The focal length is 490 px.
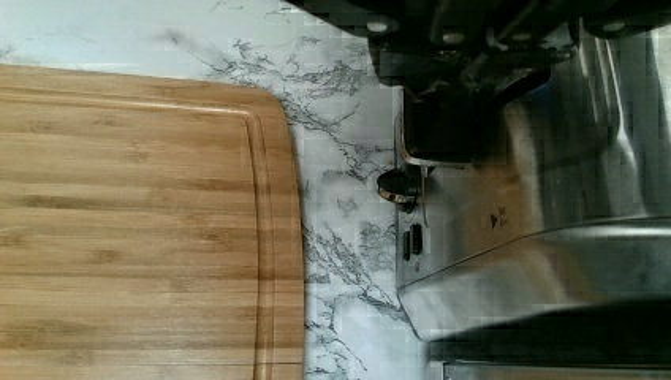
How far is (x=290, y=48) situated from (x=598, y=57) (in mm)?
235

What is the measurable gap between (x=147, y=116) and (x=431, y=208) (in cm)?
17.8

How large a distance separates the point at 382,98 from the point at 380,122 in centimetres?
1.9

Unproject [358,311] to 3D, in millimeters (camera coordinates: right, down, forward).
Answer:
(9, 77, 296)

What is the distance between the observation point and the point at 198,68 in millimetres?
332

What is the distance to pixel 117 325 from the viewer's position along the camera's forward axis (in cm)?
25.4

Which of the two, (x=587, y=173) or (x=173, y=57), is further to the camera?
(x=173, y=57)

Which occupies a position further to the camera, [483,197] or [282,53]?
[282,53]

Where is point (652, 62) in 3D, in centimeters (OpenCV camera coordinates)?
(9.5, -3.8, 15.0)

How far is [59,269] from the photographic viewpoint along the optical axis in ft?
0.845

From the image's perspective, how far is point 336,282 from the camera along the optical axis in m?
0.300

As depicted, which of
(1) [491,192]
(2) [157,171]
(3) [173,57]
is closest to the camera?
(1) [491,192]

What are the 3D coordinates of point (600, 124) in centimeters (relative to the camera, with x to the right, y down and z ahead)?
(8.0, -1.9, 15.2)

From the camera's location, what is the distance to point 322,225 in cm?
31.0

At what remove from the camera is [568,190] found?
0.504 ft

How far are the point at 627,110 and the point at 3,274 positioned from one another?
29.0 centimetres

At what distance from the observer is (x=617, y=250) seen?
14.3 cm

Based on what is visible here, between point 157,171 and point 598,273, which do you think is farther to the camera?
point 157,171

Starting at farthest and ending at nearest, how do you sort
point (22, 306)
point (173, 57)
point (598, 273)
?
point (173, 57), point (22, 306), point (598, 273)

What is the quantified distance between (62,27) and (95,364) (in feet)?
0.720

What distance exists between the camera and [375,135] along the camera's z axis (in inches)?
13.33

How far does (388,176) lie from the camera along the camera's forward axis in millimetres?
268

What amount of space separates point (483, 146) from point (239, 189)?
0.505 feet
